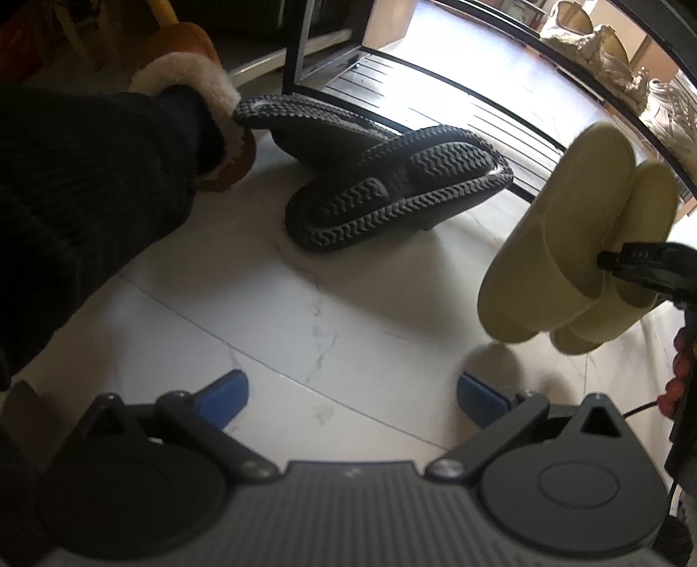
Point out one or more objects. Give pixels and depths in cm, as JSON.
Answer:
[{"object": "brown fleece-lined boot", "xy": [212, 81], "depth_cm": 26.9}, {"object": "shoe rack", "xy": [436, 100], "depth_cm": 58.9}, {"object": "floor", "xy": [262, 314], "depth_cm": 29.6}]

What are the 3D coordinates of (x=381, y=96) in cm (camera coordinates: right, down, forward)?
(6.1, -39.1, 54.0)

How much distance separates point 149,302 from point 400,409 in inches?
10.27

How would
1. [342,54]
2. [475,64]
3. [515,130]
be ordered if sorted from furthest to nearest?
1. [475,64]
2. [515,130]
3. [342,54]

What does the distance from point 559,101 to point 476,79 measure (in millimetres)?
647

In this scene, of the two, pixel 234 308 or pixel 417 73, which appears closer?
pixel 234 308

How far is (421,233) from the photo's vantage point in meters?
0.387

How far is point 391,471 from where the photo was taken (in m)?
0.060

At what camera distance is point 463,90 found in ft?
1.861

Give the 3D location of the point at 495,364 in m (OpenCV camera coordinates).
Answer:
(0.160, 0.073, 0.327)

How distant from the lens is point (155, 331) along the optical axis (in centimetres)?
26.3

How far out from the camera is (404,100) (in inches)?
21.70

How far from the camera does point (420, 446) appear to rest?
269mm

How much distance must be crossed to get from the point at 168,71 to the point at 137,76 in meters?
0.037

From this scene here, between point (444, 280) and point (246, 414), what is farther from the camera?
point (444, 280)

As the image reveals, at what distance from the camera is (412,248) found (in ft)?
1.224

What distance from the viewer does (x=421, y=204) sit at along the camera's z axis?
321 millimetres

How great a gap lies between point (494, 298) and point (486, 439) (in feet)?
0.755
